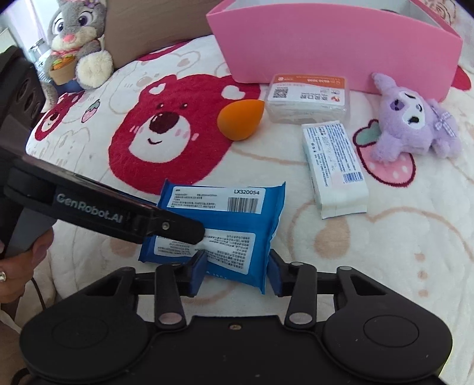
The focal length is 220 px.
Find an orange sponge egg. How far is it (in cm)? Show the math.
Location: (240, 118)
Edges: (216, 120), (261, 120)
Size in pixels = 261 − 216 = 45 px
Physical size ≈ 4.6 cm
Depth = focal length × physical size ÷ size in pixels = 220 × 4.6 ÷ 45 = 22.5 cm
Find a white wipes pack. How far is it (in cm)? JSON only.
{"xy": [335, 166], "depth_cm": 16.0}
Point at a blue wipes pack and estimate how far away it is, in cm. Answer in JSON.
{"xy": [225, 207], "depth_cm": 16.7}
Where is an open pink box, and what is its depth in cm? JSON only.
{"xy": [335, 44], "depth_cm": 16.3}
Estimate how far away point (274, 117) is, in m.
0.221
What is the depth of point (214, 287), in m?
0.158
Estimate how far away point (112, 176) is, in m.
0.259
